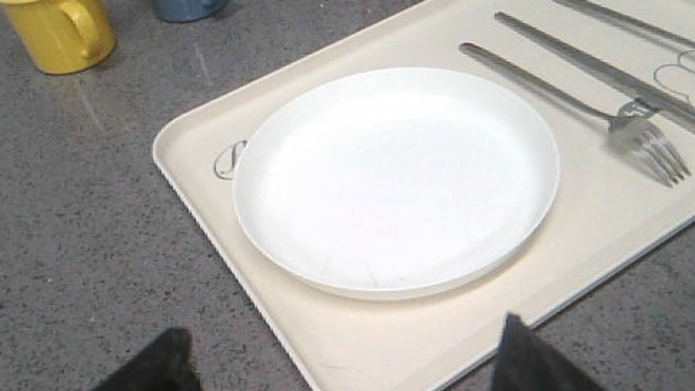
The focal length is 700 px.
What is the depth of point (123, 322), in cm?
37.0
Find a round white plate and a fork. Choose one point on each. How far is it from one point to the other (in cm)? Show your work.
Round white plate: pixel (395, 182), depth ≈ 41.0 cm
Fork: pixel (632, 136), depth ≈ 39.5 cm
Offset in the image plane ≈ 13.4 cm
Depth offset = 41.0 − 39.5 = 1.5 cm
Distance = √(offset in the image plane² + depth offset²) = √(13.4² + 1.5²) = 13.5 cm
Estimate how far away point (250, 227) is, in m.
0.382
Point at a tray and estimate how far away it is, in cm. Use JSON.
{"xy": [375, 358], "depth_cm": 33.1}
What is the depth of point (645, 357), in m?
0.314
